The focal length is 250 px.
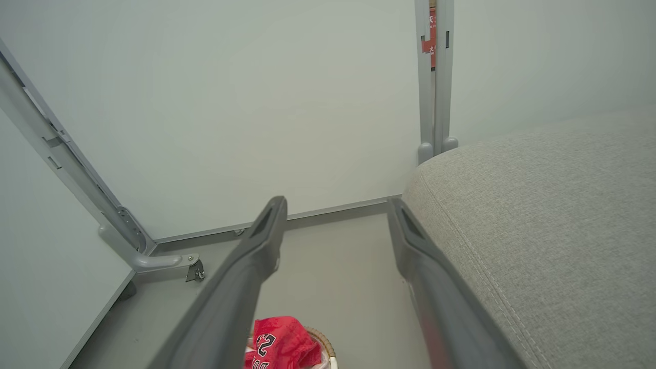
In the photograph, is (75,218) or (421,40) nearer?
(421,40)

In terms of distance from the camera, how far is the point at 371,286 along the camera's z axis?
65.6 cm

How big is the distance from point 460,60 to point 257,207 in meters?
0.70

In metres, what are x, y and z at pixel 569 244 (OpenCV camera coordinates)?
(0.218, 0.037, 0.220)

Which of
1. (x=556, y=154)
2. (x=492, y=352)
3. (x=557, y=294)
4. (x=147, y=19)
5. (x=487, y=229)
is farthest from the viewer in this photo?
(x=147, y=19)

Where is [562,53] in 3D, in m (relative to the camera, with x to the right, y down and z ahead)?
(0.556, -0.359, 0.566)

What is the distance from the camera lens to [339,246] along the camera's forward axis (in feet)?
2.63

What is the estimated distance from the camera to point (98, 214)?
704mm

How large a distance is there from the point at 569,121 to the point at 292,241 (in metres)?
0.75

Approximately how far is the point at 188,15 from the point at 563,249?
0.76 meters

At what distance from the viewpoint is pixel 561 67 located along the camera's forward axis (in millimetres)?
582

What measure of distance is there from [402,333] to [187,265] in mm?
660

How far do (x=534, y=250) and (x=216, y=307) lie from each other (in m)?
0.28

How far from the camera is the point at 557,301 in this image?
0.635ft

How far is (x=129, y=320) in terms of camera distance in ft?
2.42

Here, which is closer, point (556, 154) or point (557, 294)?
point (557, 294)

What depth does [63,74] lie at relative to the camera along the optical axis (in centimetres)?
58.8

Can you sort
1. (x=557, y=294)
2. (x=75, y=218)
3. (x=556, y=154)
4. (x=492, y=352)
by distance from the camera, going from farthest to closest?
1. (x=75, y=218)
2. (x=556, y=154)
3. (x=557, y=294)
4. (x=492, y=352)

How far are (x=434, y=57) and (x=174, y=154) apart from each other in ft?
2.43

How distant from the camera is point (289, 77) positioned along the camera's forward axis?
60.8 centimetres

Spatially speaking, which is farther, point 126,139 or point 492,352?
point 126,139

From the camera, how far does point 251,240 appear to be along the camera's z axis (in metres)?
0.09

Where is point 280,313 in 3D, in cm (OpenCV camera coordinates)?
(-12.7, 28.6, 64.6)
